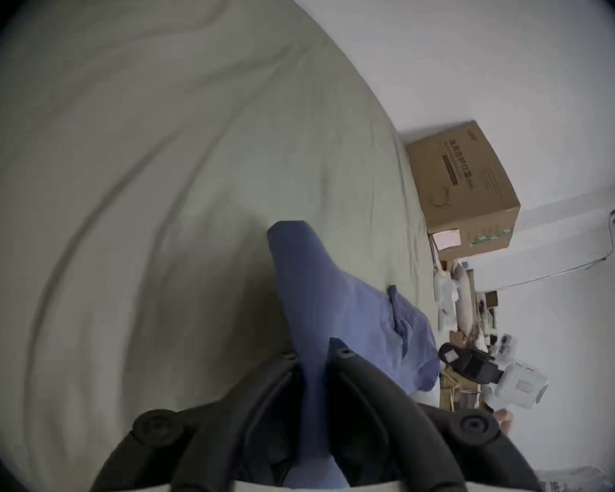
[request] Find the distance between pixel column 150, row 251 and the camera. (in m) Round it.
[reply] 0.10 meters.
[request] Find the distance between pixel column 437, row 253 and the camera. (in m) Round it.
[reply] 1.07 meters.
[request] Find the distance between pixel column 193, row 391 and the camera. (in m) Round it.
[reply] 0.09 meters.
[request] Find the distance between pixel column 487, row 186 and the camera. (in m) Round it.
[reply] 0.76 meters.
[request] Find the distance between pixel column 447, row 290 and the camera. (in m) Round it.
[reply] 0.88 meters.
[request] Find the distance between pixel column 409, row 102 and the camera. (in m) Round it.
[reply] 0.88 meters.
